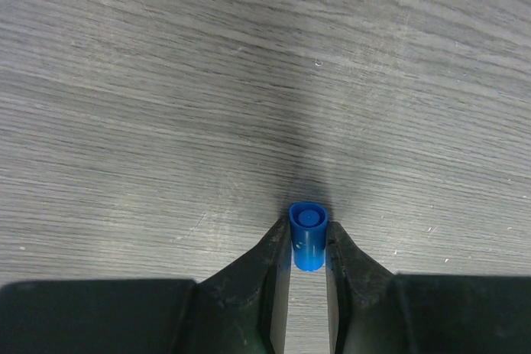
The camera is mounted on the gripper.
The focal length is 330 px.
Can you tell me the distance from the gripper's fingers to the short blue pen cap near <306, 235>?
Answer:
roughly 0.016 metres
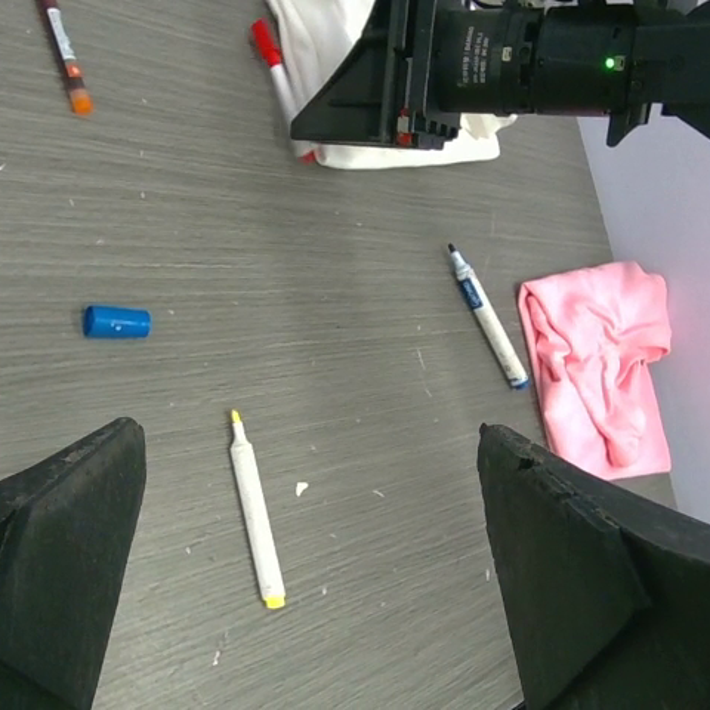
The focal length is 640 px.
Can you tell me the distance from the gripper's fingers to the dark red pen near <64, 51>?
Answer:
roughly 0.305 metres
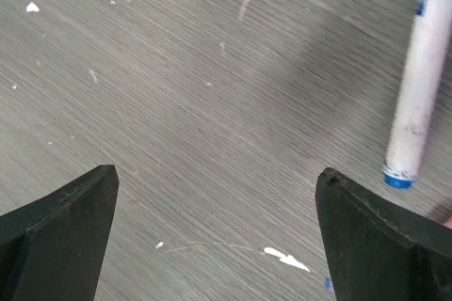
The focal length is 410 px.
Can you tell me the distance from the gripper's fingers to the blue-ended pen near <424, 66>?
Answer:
roughly 0.106 metres
